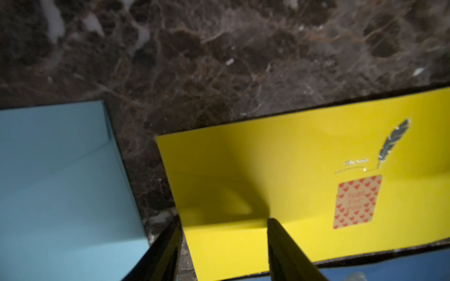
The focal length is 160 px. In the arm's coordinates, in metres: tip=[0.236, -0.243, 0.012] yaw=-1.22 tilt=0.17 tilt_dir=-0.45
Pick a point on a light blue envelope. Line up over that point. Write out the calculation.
Light blue envelope: pixel (72, 234)
Going straight down, the gripper lands at: (221, 225)
Gap right in the picture ≈ -0.083 m
Gap up in the picture ≈ 0.002 m
Picture right, in the arm's axes = (cos(yaw), sin(yaw)) = (cos(-1.22), sin(-1.22)) = (0.344, -0.939)
Picture up, in the arm's axes = (-sin(yaw), cos(yaw)) = (0.939, 0.344)
Move = gap right · picture right + gap up · picture up = -0.083 · (0.344, -0.939) + 0.002 · (0.939, 0.344) = (-0.027, 0.079) m
Goal = tip + move = (0.236, -0.243) + (-0.027, 0.079) = (0.209, -0.164) m
Distance to move = √((-0.027)² + 0.079²) = 0.083 m
Lined up before moving (within 0.02 m)? 0.083 ≥ 0.02, so no
